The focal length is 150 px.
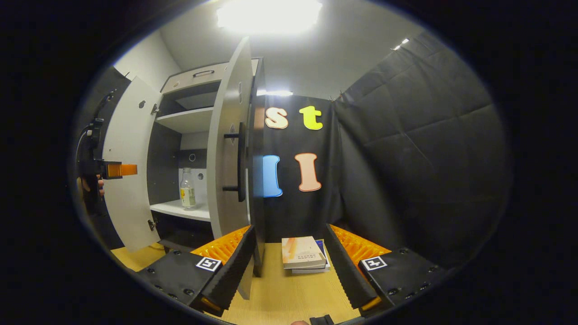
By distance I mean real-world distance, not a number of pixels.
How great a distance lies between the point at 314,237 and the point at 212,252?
106.5 cm

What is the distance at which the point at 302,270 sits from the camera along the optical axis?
1.509 feet

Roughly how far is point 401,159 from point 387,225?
1.431 feet

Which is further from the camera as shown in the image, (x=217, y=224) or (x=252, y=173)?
(x=252, y=173)

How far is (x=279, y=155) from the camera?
1.011 metres

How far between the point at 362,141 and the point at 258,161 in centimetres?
70.8

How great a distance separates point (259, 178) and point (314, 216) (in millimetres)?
608

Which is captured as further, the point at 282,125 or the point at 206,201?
the point at 282,125

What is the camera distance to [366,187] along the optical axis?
0.831m

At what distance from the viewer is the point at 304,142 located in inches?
42.81

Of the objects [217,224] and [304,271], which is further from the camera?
[304,271]

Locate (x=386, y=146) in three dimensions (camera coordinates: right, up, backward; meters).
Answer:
(0.547, 0.119, -0.670)

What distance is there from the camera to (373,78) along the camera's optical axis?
0.675 meters

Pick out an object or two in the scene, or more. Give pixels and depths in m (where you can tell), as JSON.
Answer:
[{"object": "bottle", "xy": [187, 189], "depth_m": 0.499}, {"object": "wooden table", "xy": [279, 293]}]

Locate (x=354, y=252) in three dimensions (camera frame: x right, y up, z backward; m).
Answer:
(0.051, -0.078, -0.085)

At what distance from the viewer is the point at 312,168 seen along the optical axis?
1048 millimetres

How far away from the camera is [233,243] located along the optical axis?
103 millimetres

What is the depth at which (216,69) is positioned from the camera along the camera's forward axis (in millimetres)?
490
